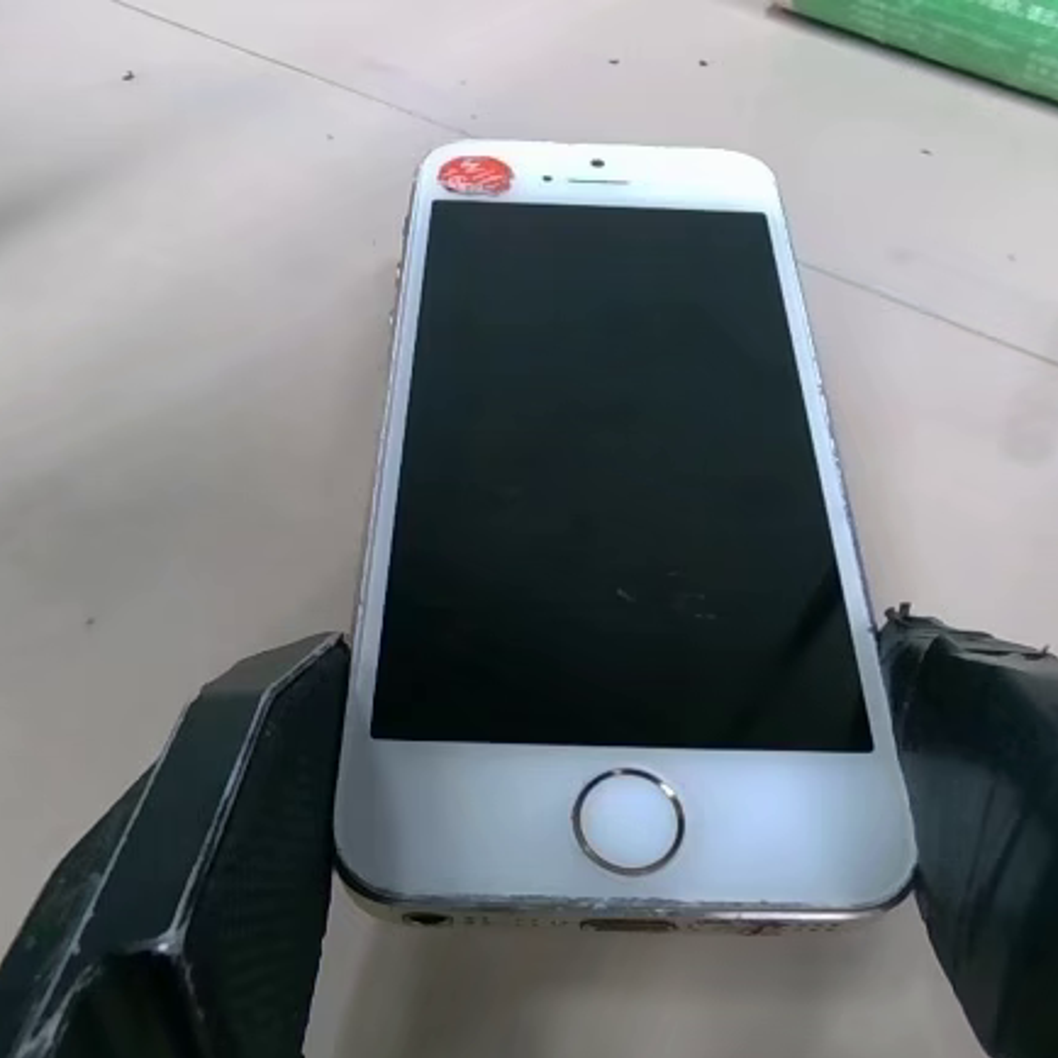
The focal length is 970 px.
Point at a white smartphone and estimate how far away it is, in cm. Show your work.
Location: (605, 488)
Edges: (369, 529), (856, 542)
Span in the image = √((856 − 369)² + (542 − 529)²) = 487 px
True span ≈ 5.6 cm
Depth = focal length × true span / span in the image = 970 × 5.6 / 487 = 11.2 cm
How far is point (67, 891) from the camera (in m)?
0.061
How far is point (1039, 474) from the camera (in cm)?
16.1
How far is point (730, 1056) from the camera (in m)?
0.101
